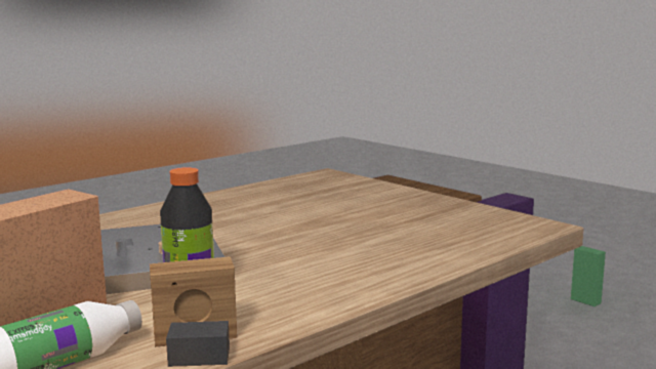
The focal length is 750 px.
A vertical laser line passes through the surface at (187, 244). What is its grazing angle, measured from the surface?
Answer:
0 deg
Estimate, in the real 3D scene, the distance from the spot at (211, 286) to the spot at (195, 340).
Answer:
61mm
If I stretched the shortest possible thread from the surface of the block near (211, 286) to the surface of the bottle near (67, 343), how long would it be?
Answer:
10mm
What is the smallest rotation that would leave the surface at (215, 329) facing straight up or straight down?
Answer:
0 deg
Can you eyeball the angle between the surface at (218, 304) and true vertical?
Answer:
0 deg
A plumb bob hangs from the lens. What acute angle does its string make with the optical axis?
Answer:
76 deg
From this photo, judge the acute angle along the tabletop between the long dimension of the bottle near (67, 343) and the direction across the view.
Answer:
43 deg
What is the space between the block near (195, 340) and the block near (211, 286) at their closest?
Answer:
9mm
